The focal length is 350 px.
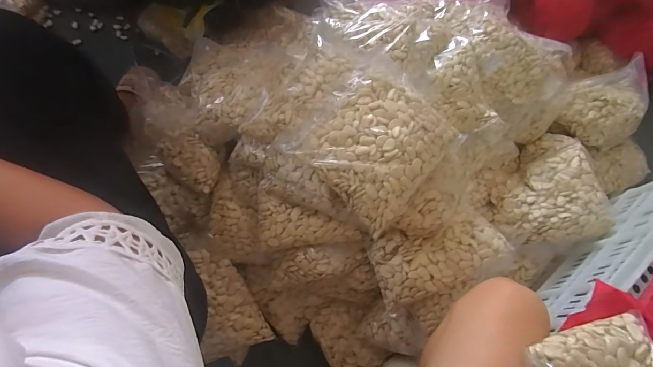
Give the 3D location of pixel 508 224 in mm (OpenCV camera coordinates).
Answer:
(355, 80, 680)

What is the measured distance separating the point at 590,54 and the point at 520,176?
53.6 centimetres

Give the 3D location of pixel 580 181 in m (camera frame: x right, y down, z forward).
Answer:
(0.487, -0.005, 0.669)

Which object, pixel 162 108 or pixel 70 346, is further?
pixel 162 108

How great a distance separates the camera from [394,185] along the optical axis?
1.699 ft

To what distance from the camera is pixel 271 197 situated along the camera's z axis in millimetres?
621

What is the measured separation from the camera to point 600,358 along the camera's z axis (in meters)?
0.38

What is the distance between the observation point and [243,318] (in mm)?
650

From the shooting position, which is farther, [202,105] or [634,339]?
[202,105]

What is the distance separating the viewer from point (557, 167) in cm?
69.1

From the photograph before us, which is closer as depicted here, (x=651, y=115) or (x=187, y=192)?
(x=187, y=192)

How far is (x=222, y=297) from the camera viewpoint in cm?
64.9

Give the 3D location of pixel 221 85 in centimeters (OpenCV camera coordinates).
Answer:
(-20.8, -19.4, 69.2)

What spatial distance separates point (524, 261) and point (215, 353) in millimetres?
627

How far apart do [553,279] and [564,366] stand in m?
0.36

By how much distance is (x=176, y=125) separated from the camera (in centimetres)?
70.1

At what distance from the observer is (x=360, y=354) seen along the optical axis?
0.68 metres

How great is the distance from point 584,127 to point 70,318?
36.98 inches

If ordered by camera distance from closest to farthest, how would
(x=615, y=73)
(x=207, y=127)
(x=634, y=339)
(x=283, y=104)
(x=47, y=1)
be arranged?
(x=634, y=339)
(x=283, y=104)
(x=207, y=127)
(x=615, y=73)
(x=47, y=1)

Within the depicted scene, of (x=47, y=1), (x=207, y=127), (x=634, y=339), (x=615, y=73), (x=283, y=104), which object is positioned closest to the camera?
(x=634, y=339)

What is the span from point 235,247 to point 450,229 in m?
0.40

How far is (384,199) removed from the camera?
1.695 feet

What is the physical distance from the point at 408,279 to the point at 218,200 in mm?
391
